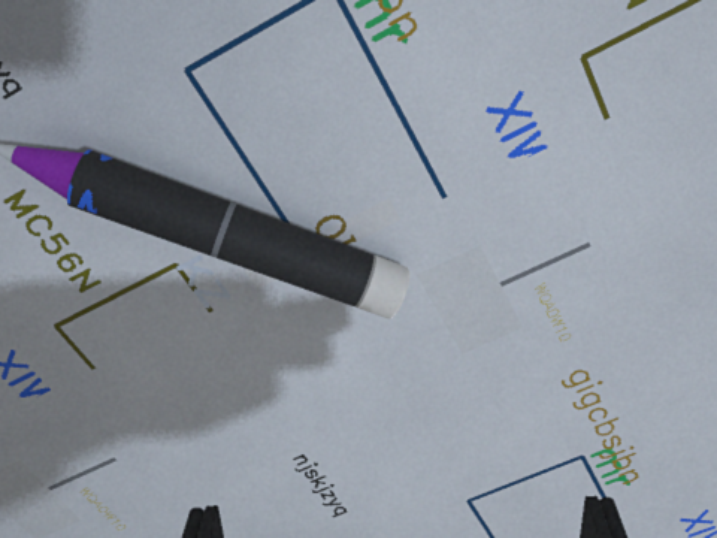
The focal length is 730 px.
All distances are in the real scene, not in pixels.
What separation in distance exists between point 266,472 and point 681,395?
0.17 m

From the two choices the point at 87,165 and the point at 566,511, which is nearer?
the point at 87,165

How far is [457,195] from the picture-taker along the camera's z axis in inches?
9.45

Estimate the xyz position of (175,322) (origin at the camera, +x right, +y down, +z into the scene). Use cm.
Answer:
(-6.6, 1.9, 26.6)

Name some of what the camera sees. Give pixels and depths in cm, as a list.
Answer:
- marker [215, 227]: 22.8 cm

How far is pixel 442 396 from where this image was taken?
10.98 inches

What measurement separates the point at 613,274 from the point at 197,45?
15.7 cm

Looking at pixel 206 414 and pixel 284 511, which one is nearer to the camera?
pixel 206 414

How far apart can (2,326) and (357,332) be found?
12.8cm

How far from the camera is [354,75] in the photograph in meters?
0.22

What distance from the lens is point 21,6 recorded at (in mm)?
216

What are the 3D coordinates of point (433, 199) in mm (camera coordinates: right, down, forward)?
(25, -23, 241)

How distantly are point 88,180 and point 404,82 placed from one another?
0.326 feet

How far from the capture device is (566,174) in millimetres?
235

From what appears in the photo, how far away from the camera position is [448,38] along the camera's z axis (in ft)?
0.71

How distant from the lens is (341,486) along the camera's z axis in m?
0.30

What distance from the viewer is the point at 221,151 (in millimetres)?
235

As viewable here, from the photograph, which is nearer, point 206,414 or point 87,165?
point 87,165
